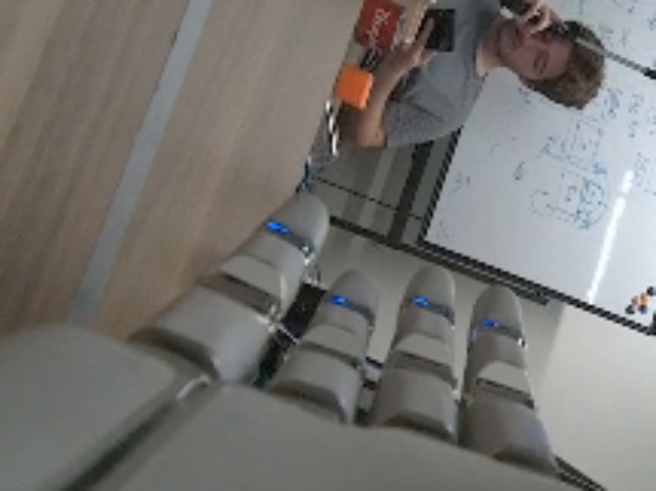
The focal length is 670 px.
* **camera range to point x=578, y=401 (feet):** 7.3
* **point x=523, y=16 depth value (feet):** 5.3
* **viewer distance to point x=480, y=254 (feet):** 6.6
* **lens-to-point x=645, y=300 distance (feet):** 6.5
